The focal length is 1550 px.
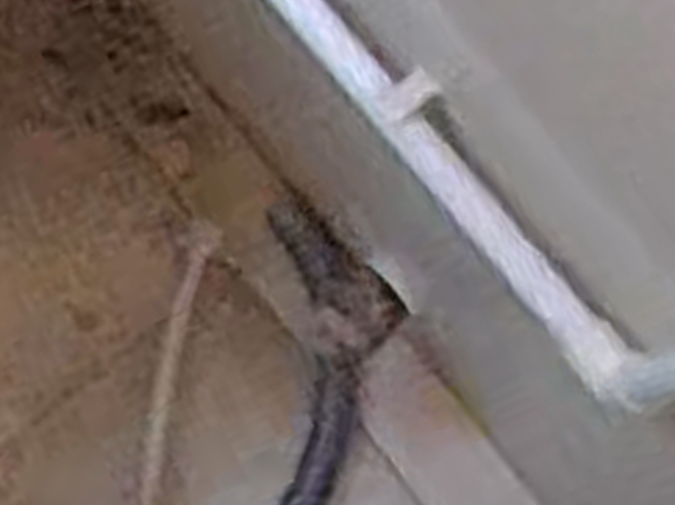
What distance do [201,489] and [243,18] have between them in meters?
0.354

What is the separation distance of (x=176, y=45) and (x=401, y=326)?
0.934 ft

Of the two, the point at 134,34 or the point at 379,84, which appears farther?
the point at 134,34

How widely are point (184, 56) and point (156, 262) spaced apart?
15.9 cm

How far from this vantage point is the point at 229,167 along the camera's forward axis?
1.170m

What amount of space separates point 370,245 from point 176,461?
213 millimetres

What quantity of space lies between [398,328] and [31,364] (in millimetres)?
285

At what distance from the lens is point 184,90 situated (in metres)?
1.180

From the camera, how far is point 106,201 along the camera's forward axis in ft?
3.886

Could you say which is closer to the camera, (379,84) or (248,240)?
(379,84)

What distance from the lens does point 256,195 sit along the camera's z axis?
1160mm

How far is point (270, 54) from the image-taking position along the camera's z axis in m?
1.157

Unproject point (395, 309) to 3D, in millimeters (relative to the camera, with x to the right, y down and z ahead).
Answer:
(39, 39, 1083)

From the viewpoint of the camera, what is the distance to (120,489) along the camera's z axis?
1135 mm

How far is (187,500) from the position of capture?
44.26 inches

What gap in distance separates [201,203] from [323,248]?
0.109 meters

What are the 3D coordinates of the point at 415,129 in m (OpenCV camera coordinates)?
(0.035, -0.057, 0.720)

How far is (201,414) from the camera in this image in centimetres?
113.7

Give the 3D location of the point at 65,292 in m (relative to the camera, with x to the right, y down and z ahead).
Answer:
(-0.208, 0.031, 1.175)

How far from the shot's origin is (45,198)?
46.87 inches
